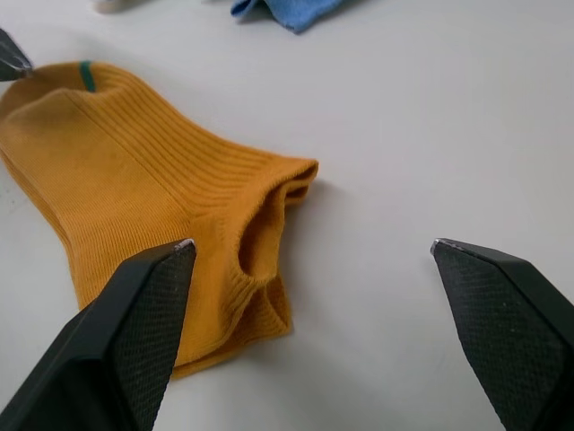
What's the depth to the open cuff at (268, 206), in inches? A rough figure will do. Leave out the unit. 5
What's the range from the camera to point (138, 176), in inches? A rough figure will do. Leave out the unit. 6
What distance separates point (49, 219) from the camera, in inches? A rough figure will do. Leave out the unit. 7
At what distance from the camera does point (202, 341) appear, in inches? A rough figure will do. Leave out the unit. 4
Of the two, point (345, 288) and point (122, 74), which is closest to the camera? point (345, 288)
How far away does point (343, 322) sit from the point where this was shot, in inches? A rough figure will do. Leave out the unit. 4
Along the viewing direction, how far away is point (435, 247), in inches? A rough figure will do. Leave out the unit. 4
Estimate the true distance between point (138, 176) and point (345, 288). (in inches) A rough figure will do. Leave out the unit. 4
